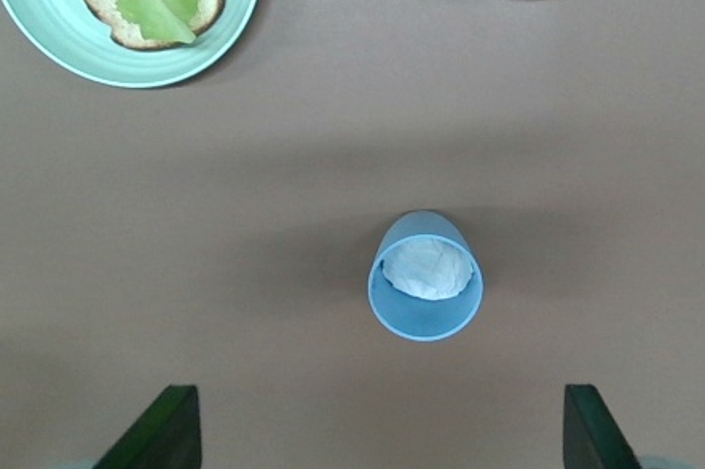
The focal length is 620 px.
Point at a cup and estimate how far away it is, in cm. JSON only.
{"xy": [415, 318], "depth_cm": 46.2}
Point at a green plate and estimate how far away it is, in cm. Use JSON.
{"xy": [43, 2], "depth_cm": 46.9}
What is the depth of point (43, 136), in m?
0.500
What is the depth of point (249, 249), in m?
0.525
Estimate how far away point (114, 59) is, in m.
0.480
